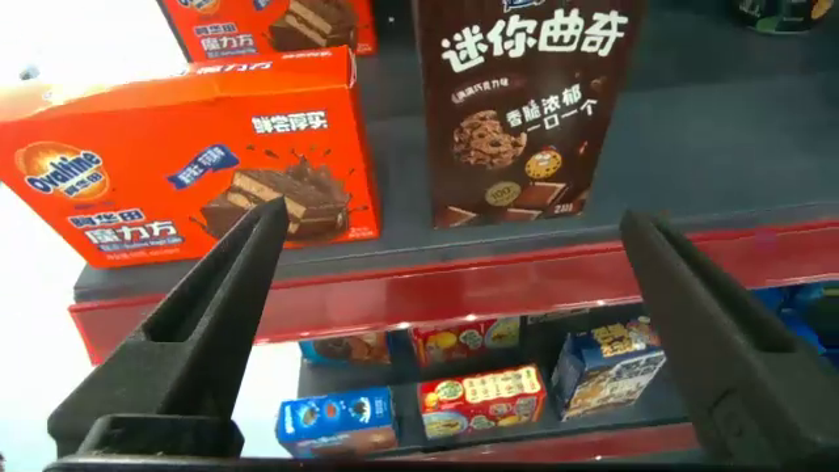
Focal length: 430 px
Tell me the distance between the camera and the brown box at [526, 58].
~17.8 cm.
Along whichever side is longest, how long is the colourful small box at [479, 401]?
~14.6 cm.
Please tell me whether the orange cake box at [140, 161] or the colourful small box at [479, 401] is farther from the camera.
The colourful small box.
